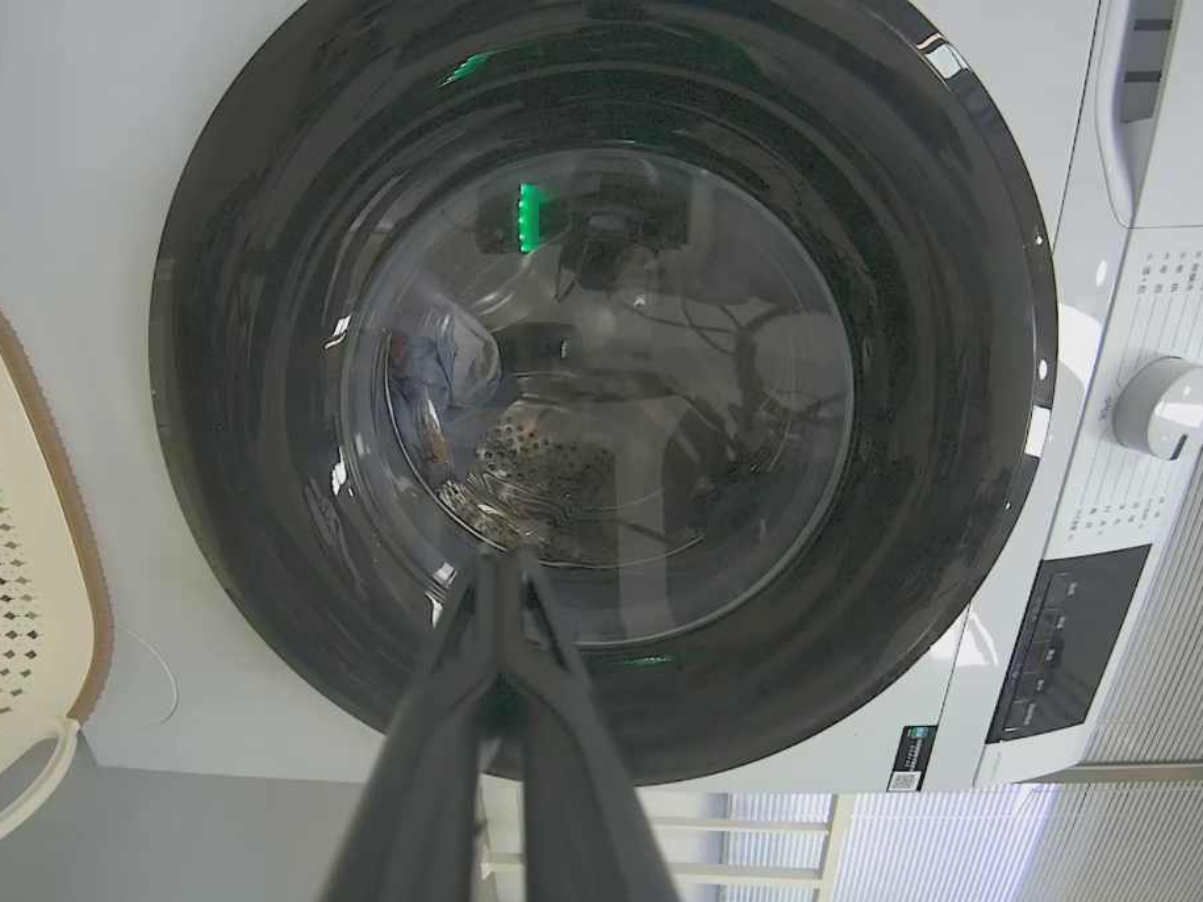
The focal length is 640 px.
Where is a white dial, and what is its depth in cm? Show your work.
Pixel: (1169, 409)
Opposite edges: (1152, 456), (1186, 362)
Span in the image = sqrt((1186 - 1152)**2 + (456 - 362)**2) = 100 px
Actual span ~ 5.1 cm
Distance from the camera = focal length * actual span / span in the image = 640 * 5.1 / 100 = 32.6 cm
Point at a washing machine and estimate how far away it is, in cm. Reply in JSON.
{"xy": [421, 254], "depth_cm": 34.1}
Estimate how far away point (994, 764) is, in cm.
43.9
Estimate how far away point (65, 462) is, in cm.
37.8
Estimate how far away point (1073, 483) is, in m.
0.347
